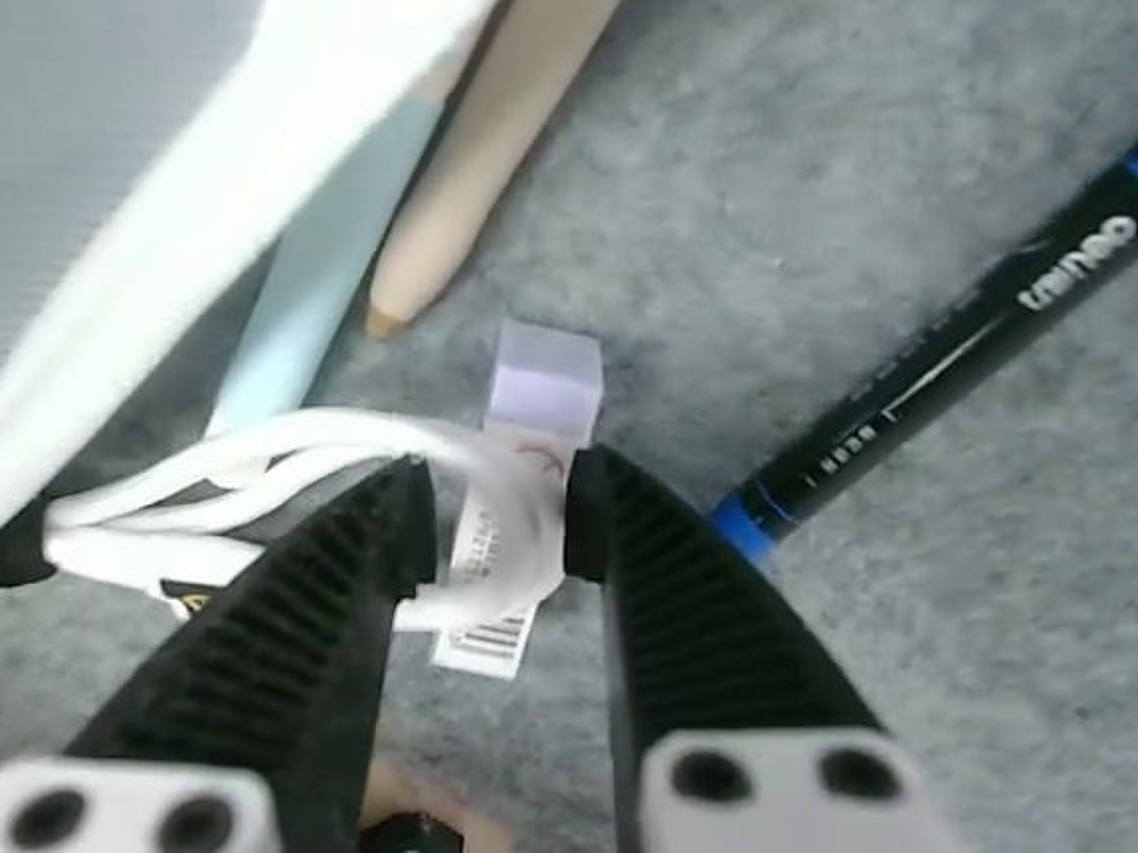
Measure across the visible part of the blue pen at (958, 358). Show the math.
True size ≈ 1.0 cm
Edge pixels: (931, 327), (979, 382)
Size in pixels = √((979 − 931)² + (382 − 327)²) = 73 px
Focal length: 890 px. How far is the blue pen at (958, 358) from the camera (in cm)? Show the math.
Distance = focal length × true size ÷ size in pixels = 890 × 1.0 ÷ 73 = 12.2 cm
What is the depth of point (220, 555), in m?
0.146
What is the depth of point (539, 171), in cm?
12.3
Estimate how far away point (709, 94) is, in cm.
11.7
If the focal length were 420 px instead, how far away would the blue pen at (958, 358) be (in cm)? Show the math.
Distance = focal length × true size ÷ size in pixels = 420 × 1.0 ÷ 73 = 5.8 cm
